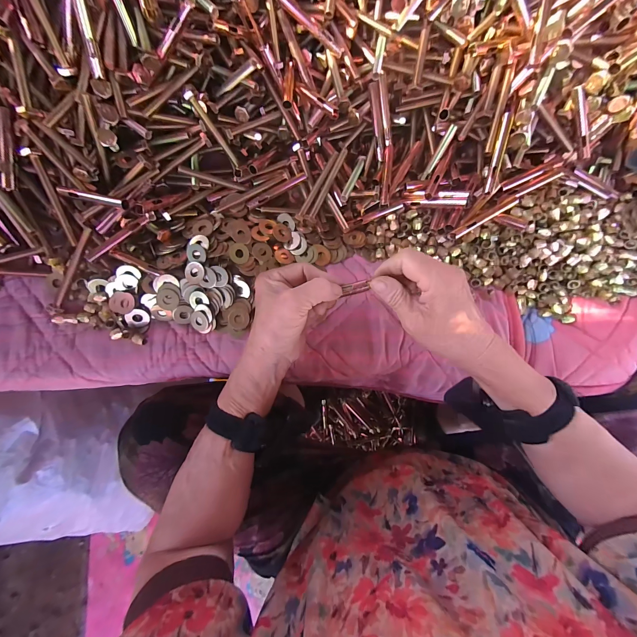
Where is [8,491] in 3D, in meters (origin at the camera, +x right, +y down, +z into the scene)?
(-0.483, 0.270, 0.441)

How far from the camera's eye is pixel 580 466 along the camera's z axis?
23.6 centimetres

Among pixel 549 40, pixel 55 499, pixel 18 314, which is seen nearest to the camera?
pixel 549 40

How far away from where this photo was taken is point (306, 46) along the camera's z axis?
1.132 feet

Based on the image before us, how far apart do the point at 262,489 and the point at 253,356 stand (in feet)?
0.630

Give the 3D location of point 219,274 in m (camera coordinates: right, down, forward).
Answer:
(-0.116, -0.051, 0.330)

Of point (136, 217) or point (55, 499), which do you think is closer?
point (136, 217)

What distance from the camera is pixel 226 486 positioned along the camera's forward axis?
0.863 feet

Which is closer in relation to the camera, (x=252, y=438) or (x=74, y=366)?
(x=252, y=438)

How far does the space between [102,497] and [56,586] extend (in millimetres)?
518

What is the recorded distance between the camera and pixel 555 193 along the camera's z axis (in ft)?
1.171

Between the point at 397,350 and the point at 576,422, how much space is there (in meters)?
0.171

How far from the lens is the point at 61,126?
1.014 ft

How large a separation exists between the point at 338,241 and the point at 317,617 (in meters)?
0.366

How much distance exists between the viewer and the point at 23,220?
1.048 feet

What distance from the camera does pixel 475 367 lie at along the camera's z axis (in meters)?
0.249

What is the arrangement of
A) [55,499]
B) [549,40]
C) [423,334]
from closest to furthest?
[423,334], [549,40], [55,499]

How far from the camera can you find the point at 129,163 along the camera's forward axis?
0.334 meters

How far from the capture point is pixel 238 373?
26.1 centimetres

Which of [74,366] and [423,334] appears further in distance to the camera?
[74,366]

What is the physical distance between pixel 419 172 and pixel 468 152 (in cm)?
7.7

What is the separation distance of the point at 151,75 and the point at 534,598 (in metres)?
0.578

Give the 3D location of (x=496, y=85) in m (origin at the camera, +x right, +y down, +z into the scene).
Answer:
(0.203, -0.265, 0.322)
